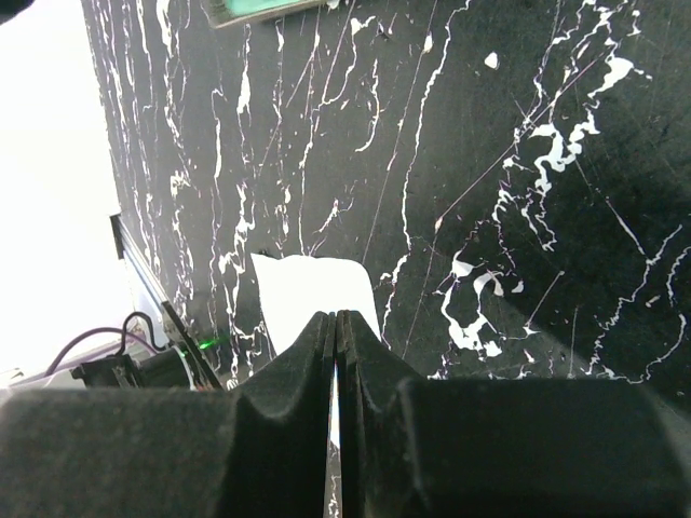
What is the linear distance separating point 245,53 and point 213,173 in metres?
0.110

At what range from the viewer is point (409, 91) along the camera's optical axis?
16.1 centimetres

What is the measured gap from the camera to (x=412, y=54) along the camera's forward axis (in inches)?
6.11

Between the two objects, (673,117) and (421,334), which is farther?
(421,334)

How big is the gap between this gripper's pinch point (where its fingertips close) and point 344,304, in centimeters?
9.1

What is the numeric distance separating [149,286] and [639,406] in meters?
0.709

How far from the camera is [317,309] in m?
0.264

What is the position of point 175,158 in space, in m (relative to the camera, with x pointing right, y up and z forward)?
(-0.157, 0.097, 0.389)

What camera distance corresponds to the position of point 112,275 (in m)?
0.776

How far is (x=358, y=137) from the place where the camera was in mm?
190

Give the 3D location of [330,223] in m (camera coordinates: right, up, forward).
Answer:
(-0.008, 0.021, 0.227)

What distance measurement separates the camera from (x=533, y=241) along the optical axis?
140mm

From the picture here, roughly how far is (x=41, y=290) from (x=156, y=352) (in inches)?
11.77

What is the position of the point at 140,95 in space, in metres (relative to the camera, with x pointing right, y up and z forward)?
(-0.202, 0.164, 0.413)

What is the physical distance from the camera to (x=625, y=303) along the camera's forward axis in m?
0.123

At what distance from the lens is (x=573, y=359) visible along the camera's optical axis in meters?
0.141

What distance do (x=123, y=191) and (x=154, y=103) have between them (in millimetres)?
263

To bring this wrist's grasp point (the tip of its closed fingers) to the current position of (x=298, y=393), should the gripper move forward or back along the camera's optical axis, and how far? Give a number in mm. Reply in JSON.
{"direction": "back", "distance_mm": 72}

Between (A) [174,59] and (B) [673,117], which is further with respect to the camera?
(A) [174,59]

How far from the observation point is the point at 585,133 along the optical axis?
0.118 m

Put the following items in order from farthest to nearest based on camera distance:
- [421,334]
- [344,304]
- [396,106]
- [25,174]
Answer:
[25,174]
[344,304]
[421,334]
[396,106]

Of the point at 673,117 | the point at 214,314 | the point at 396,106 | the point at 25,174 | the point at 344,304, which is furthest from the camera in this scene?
the point at 25,174

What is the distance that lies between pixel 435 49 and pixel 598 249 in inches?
3.39

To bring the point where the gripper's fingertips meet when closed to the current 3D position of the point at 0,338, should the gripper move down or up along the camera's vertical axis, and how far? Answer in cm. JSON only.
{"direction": "down", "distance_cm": 11.1}

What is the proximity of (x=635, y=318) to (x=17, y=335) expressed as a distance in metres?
0.899

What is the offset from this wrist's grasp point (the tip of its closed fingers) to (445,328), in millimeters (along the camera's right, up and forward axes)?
(51, -12, 34)

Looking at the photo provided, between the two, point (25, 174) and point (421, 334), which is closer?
point (421, 334)
